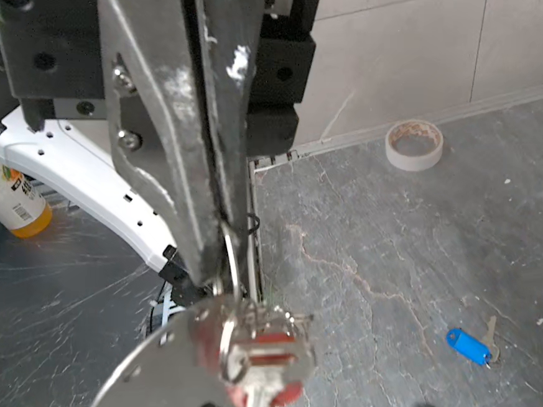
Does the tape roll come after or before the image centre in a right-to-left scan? before
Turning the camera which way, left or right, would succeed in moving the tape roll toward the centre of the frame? right
